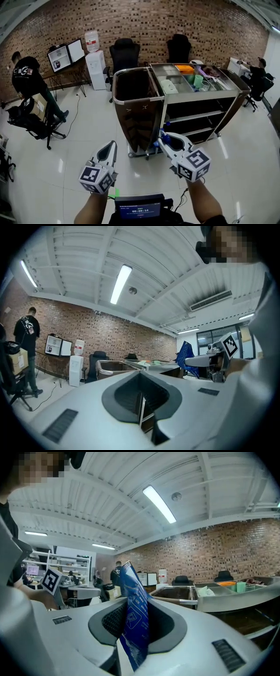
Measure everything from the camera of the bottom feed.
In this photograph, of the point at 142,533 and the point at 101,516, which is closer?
the point at 101,516

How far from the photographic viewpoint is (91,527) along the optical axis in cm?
256.5

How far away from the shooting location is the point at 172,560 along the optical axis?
286.5cm

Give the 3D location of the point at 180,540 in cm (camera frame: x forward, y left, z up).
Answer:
(266.0, -172.5, 98.4)

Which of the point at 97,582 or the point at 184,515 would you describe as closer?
the point at 97,582

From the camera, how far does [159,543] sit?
3.35 metres

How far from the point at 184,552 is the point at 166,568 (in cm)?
97.0

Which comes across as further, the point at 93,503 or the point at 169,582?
the point at 169,582

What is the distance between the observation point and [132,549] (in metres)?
4.71

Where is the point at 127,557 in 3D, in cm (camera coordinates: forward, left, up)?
(503.5, 93.7, 49.3)

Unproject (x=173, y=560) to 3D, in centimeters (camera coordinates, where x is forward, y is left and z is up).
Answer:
(282.7, -143.3, 14.5)

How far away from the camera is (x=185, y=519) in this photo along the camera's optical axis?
245.0cm

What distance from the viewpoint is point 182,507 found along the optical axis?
188.3 centimetres

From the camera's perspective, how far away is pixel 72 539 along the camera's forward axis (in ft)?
11.41

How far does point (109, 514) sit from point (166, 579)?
3.46m

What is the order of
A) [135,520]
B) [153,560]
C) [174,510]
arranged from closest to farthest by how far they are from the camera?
[174,510], [135,520], [153,560]

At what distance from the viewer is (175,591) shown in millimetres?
832

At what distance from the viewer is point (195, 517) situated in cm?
220.6

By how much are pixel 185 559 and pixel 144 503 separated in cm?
250.2

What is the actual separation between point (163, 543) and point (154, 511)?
4.935 feet

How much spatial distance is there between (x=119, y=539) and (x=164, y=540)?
3004 millimetres

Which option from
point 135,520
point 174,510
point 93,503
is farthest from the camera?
point 135,520

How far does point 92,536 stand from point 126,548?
2.48 metres
